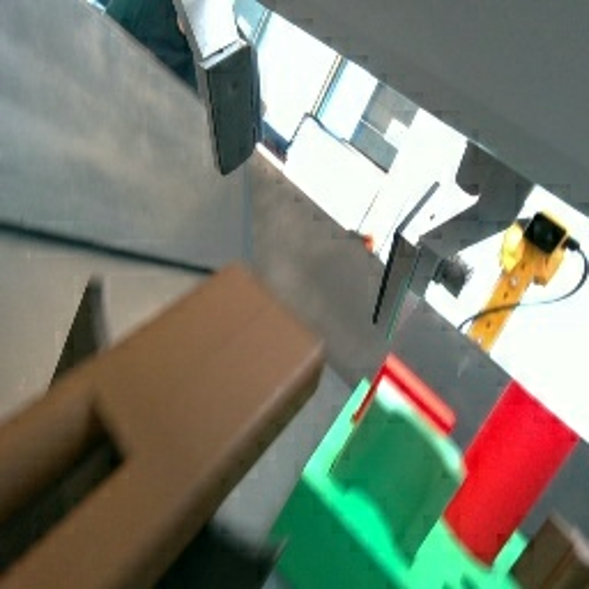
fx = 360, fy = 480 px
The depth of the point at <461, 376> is 49.1 cm.
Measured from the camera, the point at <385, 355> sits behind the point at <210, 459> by 40.9 cm.
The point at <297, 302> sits 58.2 cm from the camera.
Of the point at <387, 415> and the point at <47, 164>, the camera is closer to the point at <387, 415>.
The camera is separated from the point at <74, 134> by 34.8 cm.
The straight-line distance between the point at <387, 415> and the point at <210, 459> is 12.8 cm.
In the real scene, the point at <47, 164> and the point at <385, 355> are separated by 44.2 cm, point to point.
